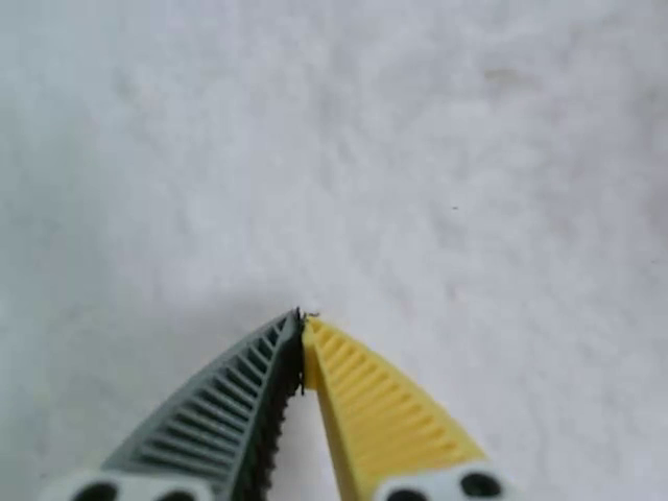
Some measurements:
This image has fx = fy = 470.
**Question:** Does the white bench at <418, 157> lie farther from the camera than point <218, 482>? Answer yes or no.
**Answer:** yes

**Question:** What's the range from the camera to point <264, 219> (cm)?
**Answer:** 14.5

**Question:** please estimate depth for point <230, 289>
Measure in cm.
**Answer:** 14.3

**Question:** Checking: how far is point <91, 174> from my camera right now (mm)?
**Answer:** 153

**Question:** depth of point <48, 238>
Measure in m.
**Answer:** 0.152

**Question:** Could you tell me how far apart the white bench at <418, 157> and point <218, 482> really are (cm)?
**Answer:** 10.3

